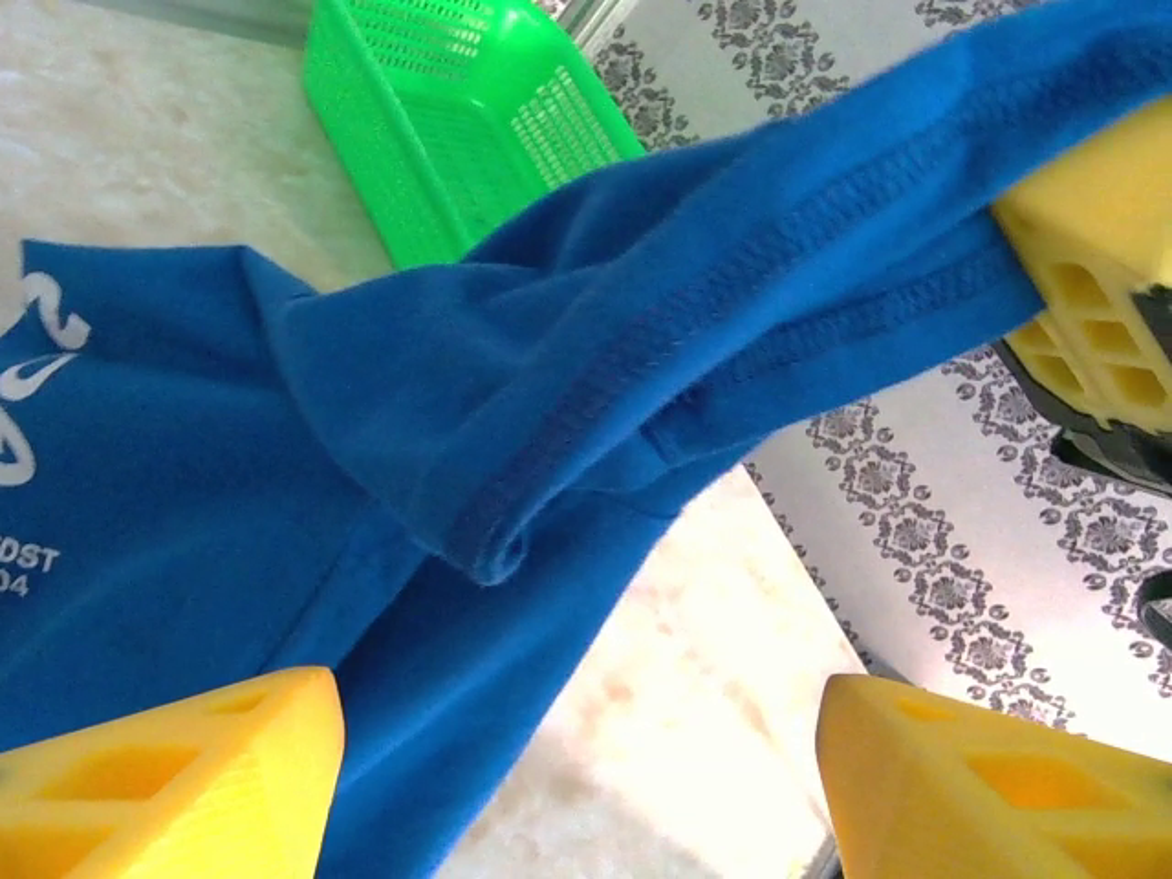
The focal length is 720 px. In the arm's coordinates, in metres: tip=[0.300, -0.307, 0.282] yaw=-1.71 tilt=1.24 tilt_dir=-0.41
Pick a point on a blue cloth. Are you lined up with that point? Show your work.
Blue cloth: pixel (405, 480)
Spot straight below the gripper: below the image
Gap right in the image ≈ -0.018 m
Gap up in the image ≈ 0.043 m
Image right, in the arm's axes = (cos(yaw), sin(yaw)) = (cos(-1.71), sin(-1.71)) = (-0.139, -0.990)
Image up, in the arm's axes = (-sin(yaw), cos(yaw)) = (0.990, -0.139)
Move = gap right * image right + gap up * image up = -0.018 * (-0.139, -0.990) + 0.043 * (0.990, -0.139) = (0.045, 0.012) m
Target = tip + move = (0.300, -0.307) + (0.045, 0.012) = (0.345, -0.295) m
Length of the move = sqrt(0.045^2 + 0.012^2) = 0.047 m
Lined up (within 0.02 m)? 0.047 >= 0.02, so no
